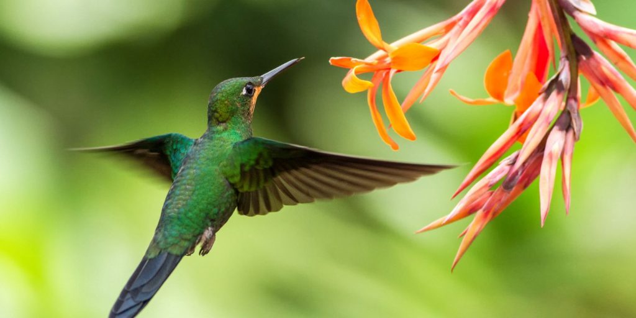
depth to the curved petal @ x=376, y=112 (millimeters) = 392
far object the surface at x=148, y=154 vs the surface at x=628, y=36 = surface at x=148, y=154
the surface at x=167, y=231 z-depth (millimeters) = 452
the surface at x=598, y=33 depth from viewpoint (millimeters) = 363
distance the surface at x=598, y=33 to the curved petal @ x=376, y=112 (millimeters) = 82
